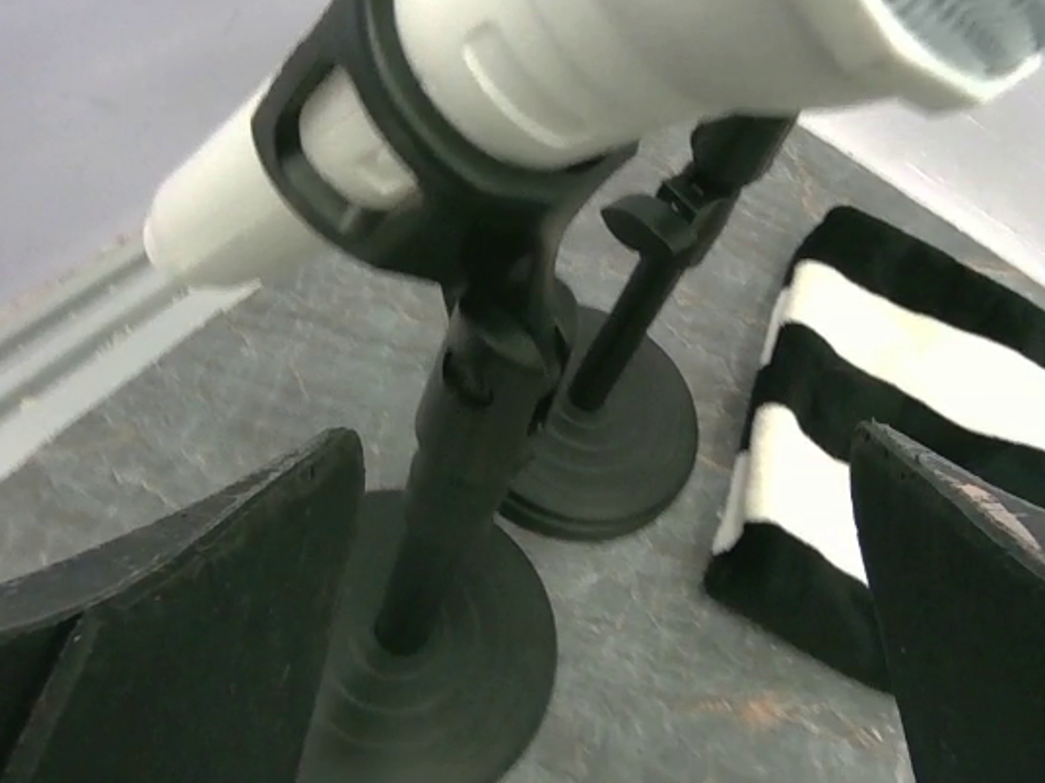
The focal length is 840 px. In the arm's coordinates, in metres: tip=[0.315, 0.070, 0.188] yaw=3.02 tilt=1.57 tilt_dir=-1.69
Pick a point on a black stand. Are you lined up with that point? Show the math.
Black stand: at (599, 484)
Spot straight below the gripper: (438, 705)
Error right in the picture ~ 0.054 m
Error up in the picture ~ 0.088 m
Picture right, in the arm's axes = (cos(yaw), sin(yaw)) = (cos(3.02), sin(3.02)) = (-0.993, 0.121)
Picture up, in the arm's axes = (-sin(yaw), cos(yaw)) = (-0.121, -0.993)
Move = error right * picture right + error up * picture up = 0.054 * (-0.993, 0.121) + 0.088 * (-0.121, -0.993) = (-0.064, -0.081) m
Target = tip + move = (0.315, 0.070) + (-0.064, -0.081) = (0.251, -0.011) m
Distance to move = sqrt((-0.064)**2 + (-0.081)**2) = 0.103 m
Lined up (within 0.02 m)? 0.103 >= 0.02, so no
